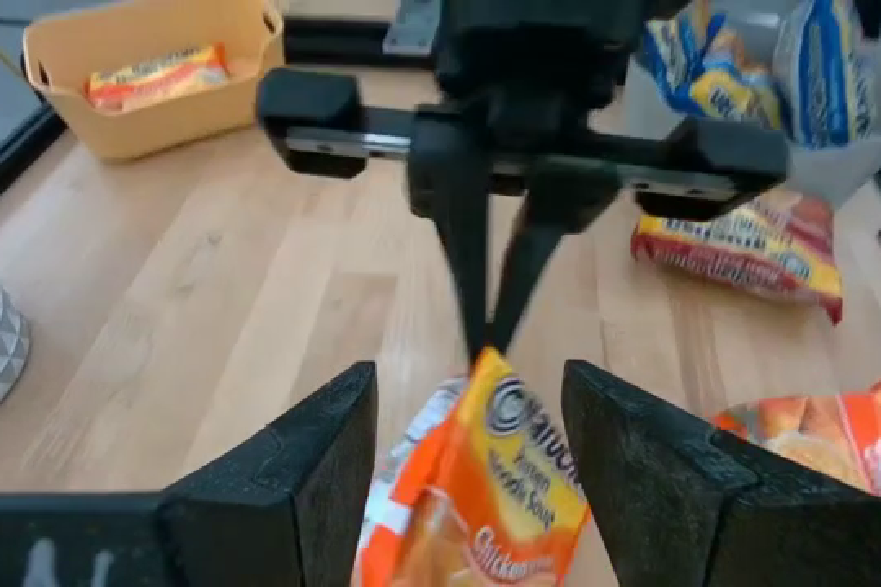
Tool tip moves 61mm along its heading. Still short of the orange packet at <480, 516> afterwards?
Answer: no
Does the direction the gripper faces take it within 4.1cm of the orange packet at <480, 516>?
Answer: no
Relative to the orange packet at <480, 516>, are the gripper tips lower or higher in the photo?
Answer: higher
